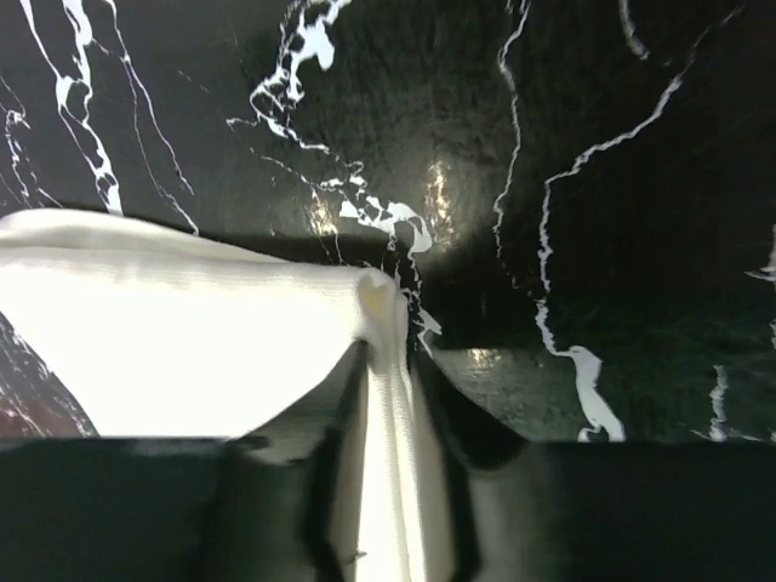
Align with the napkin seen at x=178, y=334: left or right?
My answer: left.

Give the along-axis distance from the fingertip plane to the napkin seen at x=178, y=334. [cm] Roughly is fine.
3 cm ahead.

